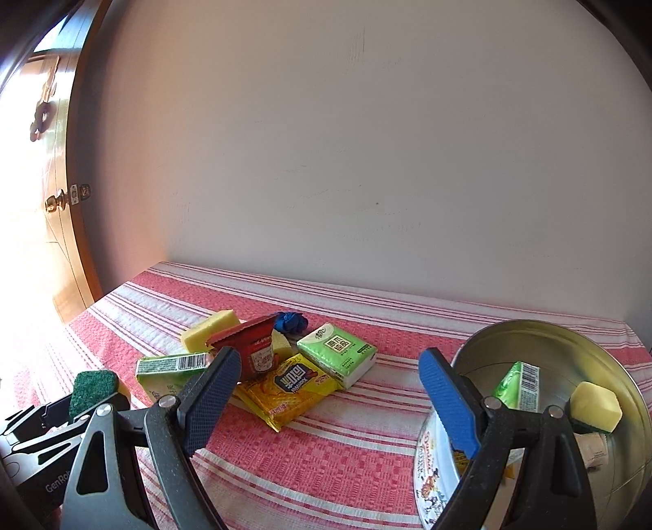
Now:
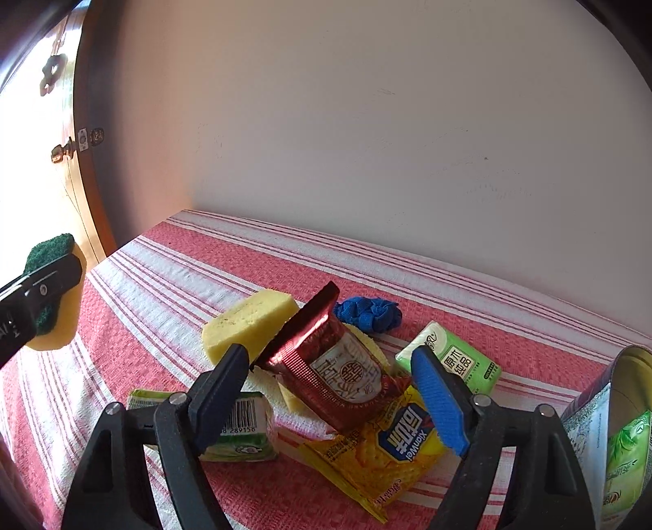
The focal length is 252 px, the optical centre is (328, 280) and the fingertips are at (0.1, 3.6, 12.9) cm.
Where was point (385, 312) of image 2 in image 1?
[291, 318]
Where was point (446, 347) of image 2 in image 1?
[331, 336]
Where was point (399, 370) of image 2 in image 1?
[300, 352]
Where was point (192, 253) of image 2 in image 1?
[171, 293]
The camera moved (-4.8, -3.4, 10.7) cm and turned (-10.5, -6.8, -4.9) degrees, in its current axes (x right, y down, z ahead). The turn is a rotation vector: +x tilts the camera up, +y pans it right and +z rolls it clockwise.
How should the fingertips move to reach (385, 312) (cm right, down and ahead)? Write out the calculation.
Same point in image 1: (291, 318)
Lens distortion: small
Without the rotation = (291, 318) rotated by (10.5, 6.8, 4.9) degrees = (320, 269)
Disparity in x = 320 - 385 = -65 px
Pixels from centre = 320 - 328 = -8 px
Depth = (focal length * move right - pixels from centre * move ahead) / disparity = (252 * (-4.8) - (-8) * 10.7) / (-65) = (-1209.6 - (-85.6)) / (-65) = -1124 / (-65) = 17.3 cm
Right of the camera = (x - centre x) * depth / focal length = (385 - 328) * 17.3 / 252 = 3.9 cm
Down from the camera = (y - centre y) * depth / focal length = (312 - 280) * 17.3 / 252 = 2.2 cm
Offset = (right, down, depth) - fingertips = (3.9, 2.2, 17.3) - (0.1, 3.6, 12.9) = (3.8, -1.4, 4.4) cm
Between the fingers? no
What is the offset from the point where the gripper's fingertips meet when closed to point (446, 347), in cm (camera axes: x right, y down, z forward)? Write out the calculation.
Same point in image 1: (331, 336)
Lens distortion: too large to triangulate
Estimated depth ~ 14.6 cm
Right of the camera ~ 7.7 cm
Down from the camera ~ 4.3 cm
Offset = (right, down, depth) - fingertips = (7.7, 4.3, 14.6) - (0.1, 3.6, 12.9) = (7.6, 0.7, 1.7) cm
Between the fingers? no
